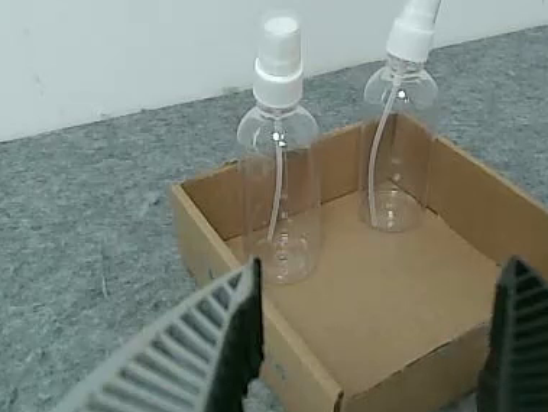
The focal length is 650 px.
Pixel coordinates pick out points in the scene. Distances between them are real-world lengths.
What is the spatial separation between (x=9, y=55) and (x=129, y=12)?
0.265 ft

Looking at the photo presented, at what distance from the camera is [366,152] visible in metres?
0.36

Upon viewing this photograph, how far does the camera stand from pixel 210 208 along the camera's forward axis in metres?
0.35

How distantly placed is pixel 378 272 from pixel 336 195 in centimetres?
6.7

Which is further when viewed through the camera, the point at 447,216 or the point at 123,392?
the point at 447,216

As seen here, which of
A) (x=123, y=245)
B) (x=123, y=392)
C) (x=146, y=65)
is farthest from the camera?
(x=146, y=65)

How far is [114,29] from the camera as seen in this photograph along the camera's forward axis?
450 millimetres

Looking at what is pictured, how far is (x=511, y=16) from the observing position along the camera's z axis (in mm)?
593

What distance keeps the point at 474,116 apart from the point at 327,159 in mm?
159

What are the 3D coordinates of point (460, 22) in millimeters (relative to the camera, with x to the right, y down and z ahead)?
(169, -167, 572)

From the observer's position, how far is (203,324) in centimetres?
10.5

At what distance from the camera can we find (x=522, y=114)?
48.1 cm

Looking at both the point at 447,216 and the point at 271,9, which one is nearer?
the point at 447,216

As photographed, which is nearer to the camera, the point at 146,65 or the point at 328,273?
the point at 328,273

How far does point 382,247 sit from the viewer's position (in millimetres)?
369

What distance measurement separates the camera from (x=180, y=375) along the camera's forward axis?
0.311ft

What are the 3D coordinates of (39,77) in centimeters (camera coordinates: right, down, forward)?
(-15.6, -8.6, 44.8)

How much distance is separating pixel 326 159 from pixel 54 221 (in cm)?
16.2

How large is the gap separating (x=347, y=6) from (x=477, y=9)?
140 mm

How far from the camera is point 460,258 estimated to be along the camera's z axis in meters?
0.36

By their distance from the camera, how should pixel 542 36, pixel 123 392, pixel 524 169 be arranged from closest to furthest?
pixel 123 392, pixel 524 169, pixel 542 36

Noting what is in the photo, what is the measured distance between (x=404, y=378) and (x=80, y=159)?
27.7 cm

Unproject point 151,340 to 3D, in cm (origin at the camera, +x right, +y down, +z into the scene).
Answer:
(-1.8, 2.0, 10.2)
